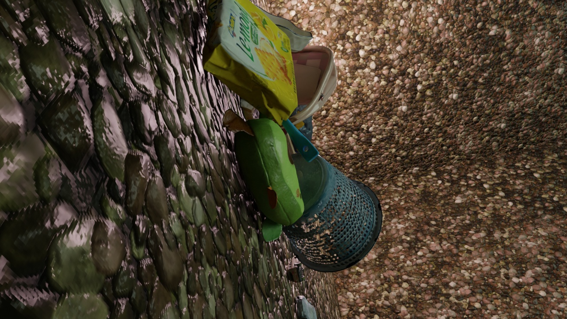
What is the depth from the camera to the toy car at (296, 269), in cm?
93.1
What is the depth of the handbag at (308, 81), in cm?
85.6
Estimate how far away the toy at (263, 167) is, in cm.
66.9
